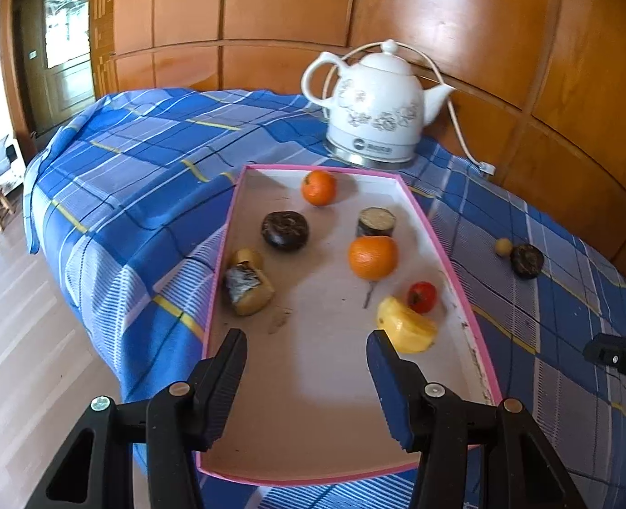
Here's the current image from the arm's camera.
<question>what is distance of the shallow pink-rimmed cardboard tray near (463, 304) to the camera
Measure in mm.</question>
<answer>The depth is 194 millimetres.</answer>
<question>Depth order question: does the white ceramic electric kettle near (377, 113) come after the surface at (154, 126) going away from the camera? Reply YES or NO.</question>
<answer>NO</answer>
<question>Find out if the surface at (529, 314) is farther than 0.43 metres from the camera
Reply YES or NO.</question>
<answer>NO</answer>
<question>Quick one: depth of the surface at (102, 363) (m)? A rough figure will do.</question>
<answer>0.59 metres, roughly.</answer>
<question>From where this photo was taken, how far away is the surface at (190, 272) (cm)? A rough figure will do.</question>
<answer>The surface at (190, 272) sits about 21 centimetres away.</answer>
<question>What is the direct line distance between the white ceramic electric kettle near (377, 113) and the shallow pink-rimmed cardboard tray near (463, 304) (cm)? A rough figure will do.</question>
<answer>Roughly 27 centimetres.</answer>
